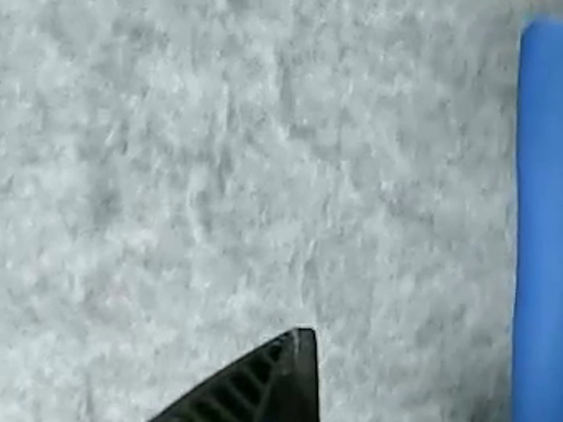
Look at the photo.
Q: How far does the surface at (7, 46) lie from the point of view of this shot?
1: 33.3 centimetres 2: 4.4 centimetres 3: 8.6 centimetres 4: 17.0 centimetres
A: 4
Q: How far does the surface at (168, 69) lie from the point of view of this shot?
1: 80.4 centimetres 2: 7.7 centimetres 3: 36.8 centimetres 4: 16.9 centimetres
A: 4
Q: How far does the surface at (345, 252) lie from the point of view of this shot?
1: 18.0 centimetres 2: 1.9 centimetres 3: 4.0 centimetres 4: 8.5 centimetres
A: 1
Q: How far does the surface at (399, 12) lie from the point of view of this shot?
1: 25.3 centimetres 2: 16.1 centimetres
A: 2
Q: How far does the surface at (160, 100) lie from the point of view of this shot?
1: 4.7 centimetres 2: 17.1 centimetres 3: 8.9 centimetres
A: 2
